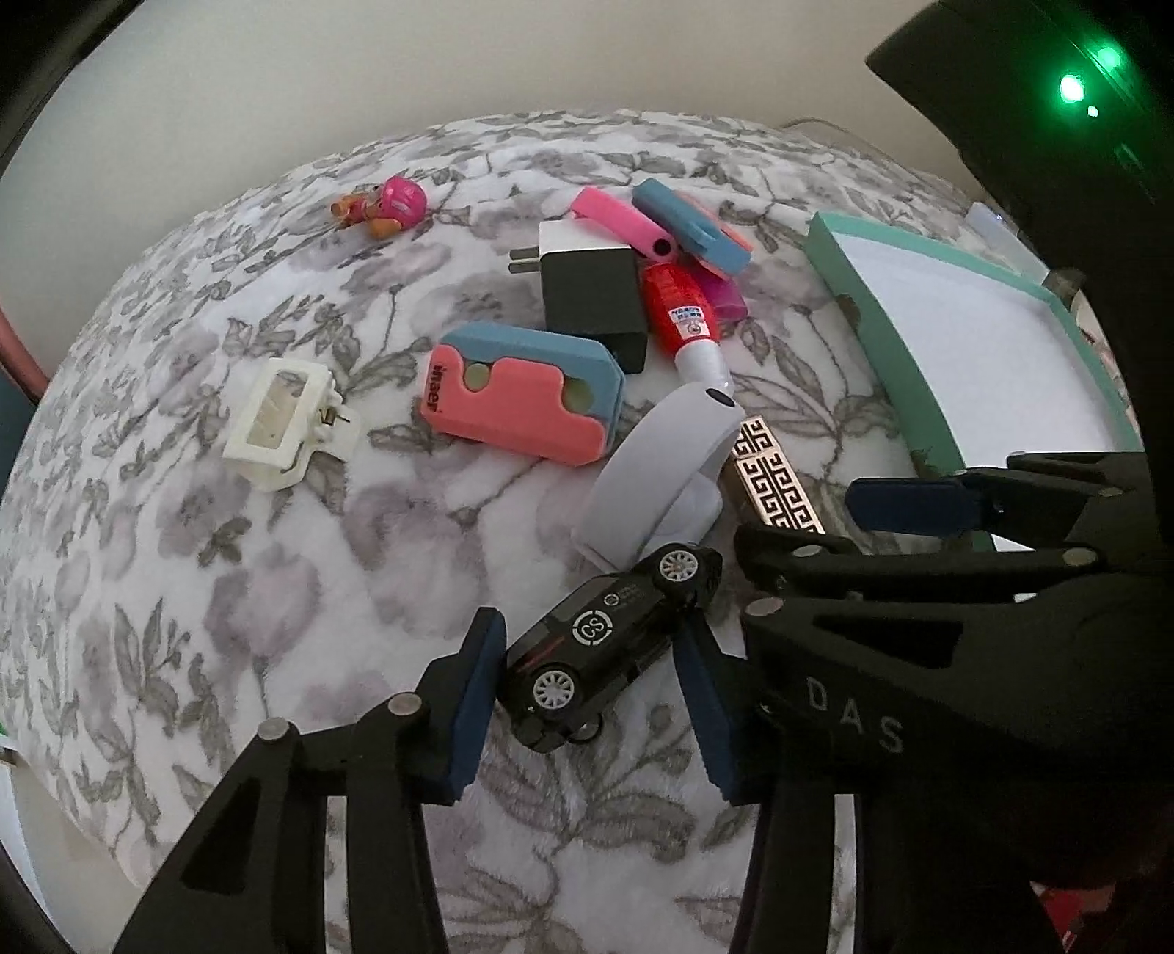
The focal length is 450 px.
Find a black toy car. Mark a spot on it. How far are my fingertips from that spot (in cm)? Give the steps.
Where the fingertips would meet: at (584, 621), depth ≈ 13.1 cm
Black toy car: at (605, 634), depth ≈ 10.6 cm
Forward = object depth − fingertip depth = 10.6 − 13.1 = -2.5 cm
Right of the fingertips ≈ 0.5 cm
Down from the fingertips ≈ -0.3 cm
Total distance = √(forward² + right² + down²) = √((-2.5)² + 0.5² + (-0.3)²) = 2.6 cm
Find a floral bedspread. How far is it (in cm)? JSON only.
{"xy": [328, 561], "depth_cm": 14.6}
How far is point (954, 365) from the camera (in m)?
0.18
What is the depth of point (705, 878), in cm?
9.9
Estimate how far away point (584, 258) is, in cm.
17.2
